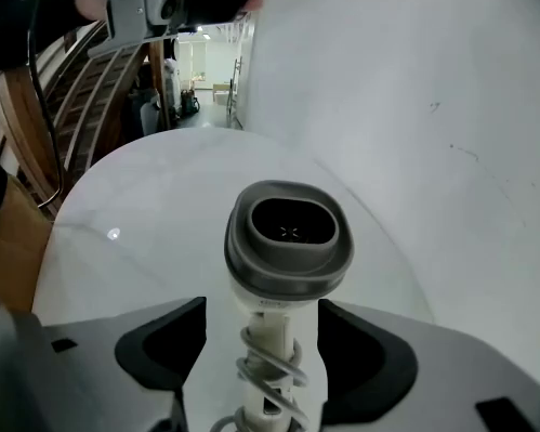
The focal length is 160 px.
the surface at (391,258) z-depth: 26cm
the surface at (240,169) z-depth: 37cm
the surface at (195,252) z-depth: 22cm
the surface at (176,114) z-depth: 241cm
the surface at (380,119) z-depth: 27cm
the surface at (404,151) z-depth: 24cm
